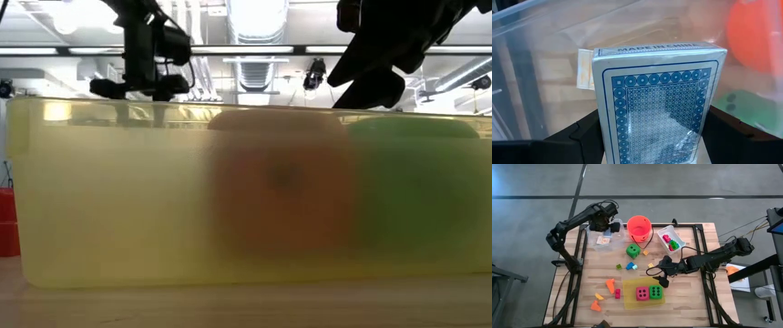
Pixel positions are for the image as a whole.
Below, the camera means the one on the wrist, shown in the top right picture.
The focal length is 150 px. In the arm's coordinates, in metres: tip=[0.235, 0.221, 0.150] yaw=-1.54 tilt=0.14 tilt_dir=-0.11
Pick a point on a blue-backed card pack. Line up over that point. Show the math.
Blue-backed card pack: at (658, 105)
Going straight down, the gripper lands at: (652, 109)
Gap right in the image ≈ -0.001 m
Gap up in the image ≈ 0.015 m
Image right, in the arm's axes = (cos(yaw), sin(yaw)) = (cos(-1.54), sin(-1.54)) = (0.031, -1.000)
Image up, in the arm's axes = (-sin(yaw), cos(yaw)) = (1.000, 0.031)
Move = gap right × image right + gap up × image up = -0.001 × (0.031, -1.000) + 0.015 × (1.000, 0.031) = (0.015, 0.001) m
Target = tip + move = (0.235, 0.221) + (0.015, 0.001) = (0.250, 0.222) m
Length of the move = √(0.015² + 0.001²) = 0.015 m
Lined up before the move (within 0.02 m)? 0.015 < 0.02, so yes
